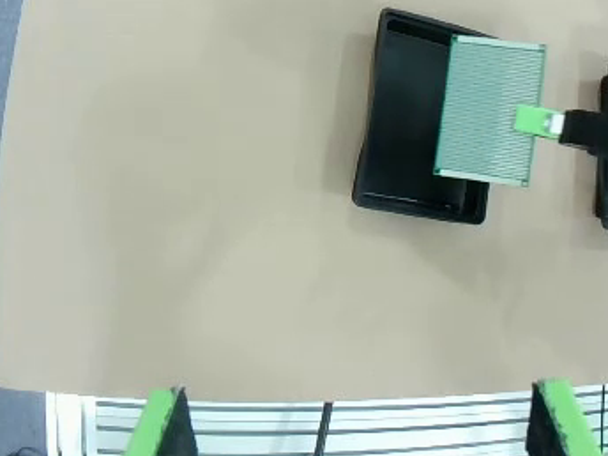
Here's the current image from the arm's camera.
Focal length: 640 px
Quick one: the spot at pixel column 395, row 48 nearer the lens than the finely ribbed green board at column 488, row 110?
No
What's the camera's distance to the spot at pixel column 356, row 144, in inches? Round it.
Roughly 24 in.
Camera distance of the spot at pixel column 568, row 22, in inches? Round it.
I'd say 26 in.
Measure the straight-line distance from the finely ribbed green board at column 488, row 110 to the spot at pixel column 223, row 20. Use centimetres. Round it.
About 25 cm, straight-line.
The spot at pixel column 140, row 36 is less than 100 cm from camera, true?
Yes
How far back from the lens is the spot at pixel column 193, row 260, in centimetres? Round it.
57 cm from the camera.
